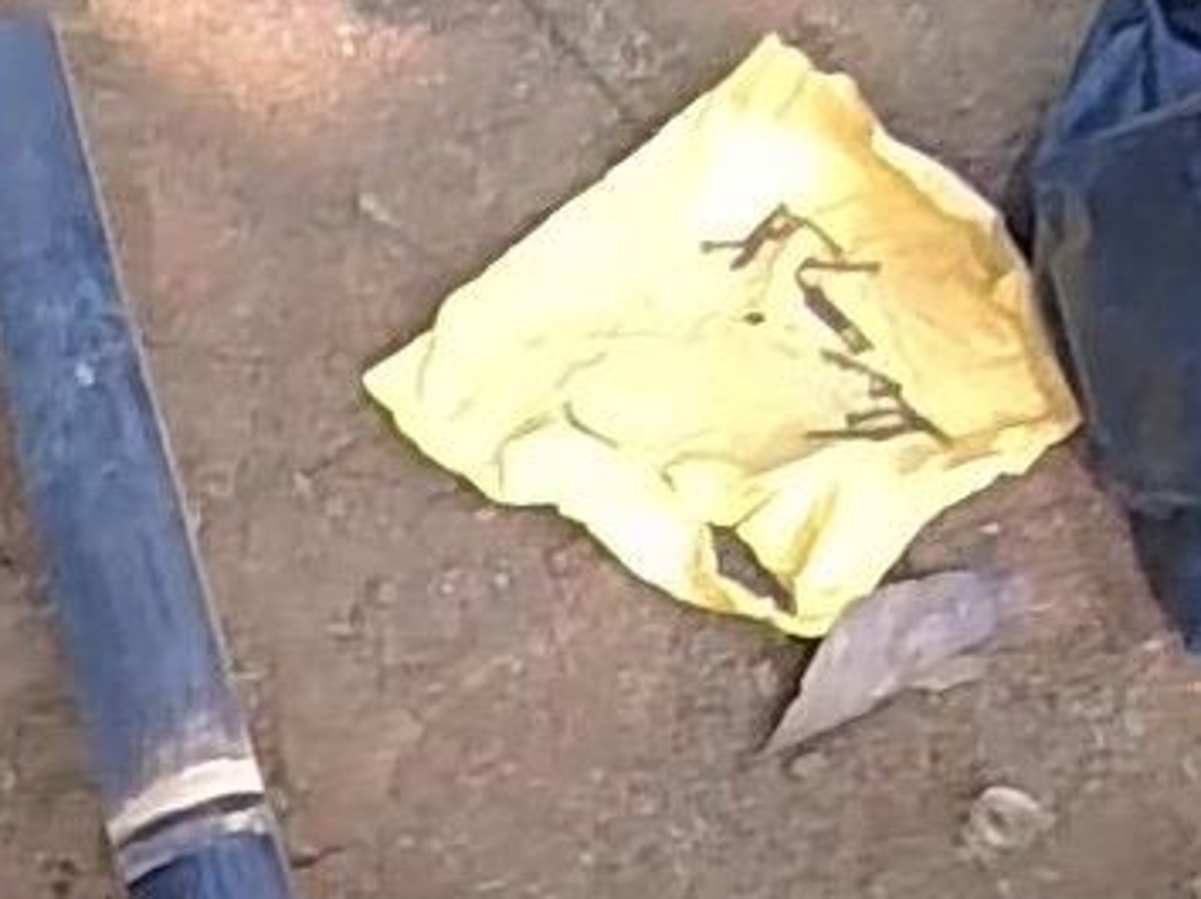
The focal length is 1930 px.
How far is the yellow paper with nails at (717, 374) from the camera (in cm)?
55.1
